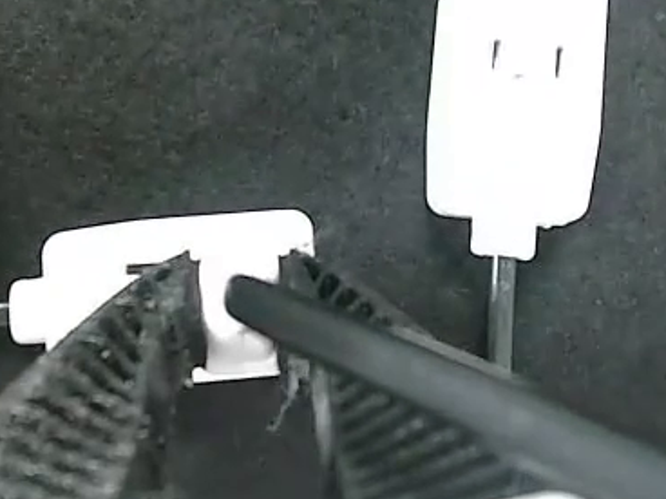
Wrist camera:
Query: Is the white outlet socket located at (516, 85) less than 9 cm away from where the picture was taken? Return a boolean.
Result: false
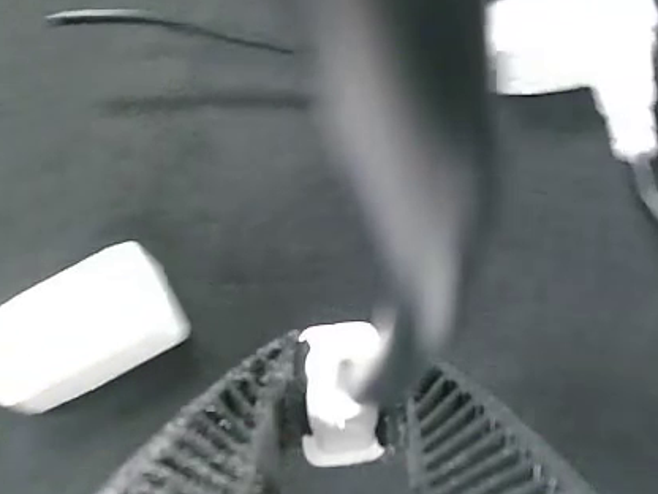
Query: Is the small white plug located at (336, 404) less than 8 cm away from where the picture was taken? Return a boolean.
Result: false
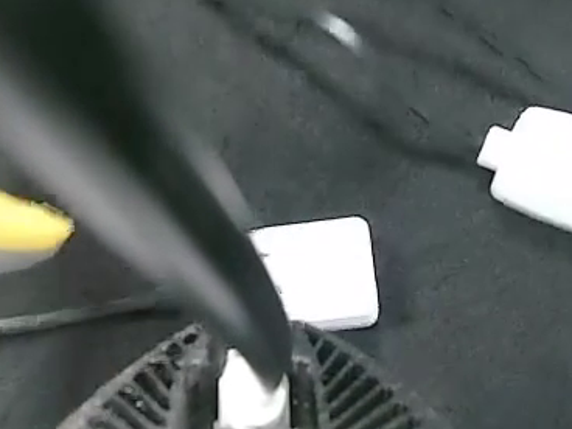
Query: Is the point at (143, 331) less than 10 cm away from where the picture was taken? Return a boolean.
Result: false
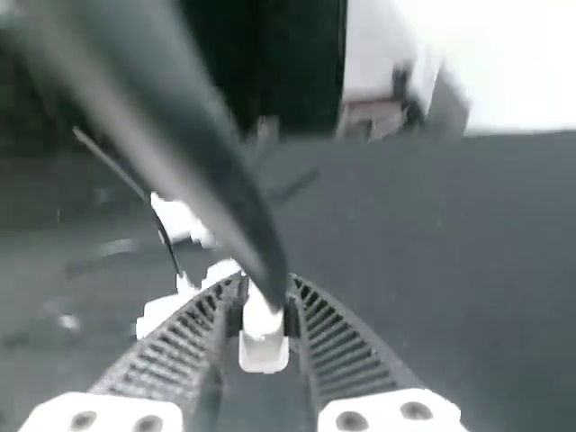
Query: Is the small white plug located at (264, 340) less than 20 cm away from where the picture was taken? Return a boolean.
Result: true
